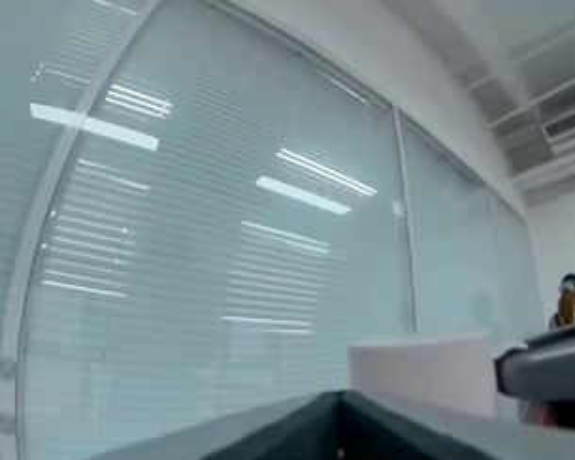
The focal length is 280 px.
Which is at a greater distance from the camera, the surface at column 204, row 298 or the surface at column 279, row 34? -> The surface at column 279, row 34.
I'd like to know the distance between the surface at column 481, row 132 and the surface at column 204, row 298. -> Approx. 287.9 cm.
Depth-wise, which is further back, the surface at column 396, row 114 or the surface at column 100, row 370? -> The surface at column 396, row 114.
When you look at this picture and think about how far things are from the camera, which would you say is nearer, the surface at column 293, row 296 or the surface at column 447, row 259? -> The surface at column 293, row 296.
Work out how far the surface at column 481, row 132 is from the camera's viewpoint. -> Approx. 233.0 cm.
